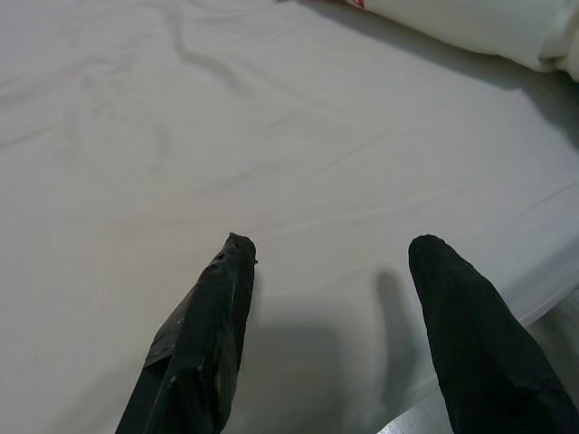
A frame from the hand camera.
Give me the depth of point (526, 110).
About 8 inches.
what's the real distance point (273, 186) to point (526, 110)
approx 6 inches
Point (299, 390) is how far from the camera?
Roughly 5 inches.
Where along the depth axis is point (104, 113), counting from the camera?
I'd estimate 8 inches.
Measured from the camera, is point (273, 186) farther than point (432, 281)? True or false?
true
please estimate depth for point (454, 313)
Its depth is about 3 inches.
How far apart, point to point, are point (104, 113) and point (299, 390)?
approx 7 inches
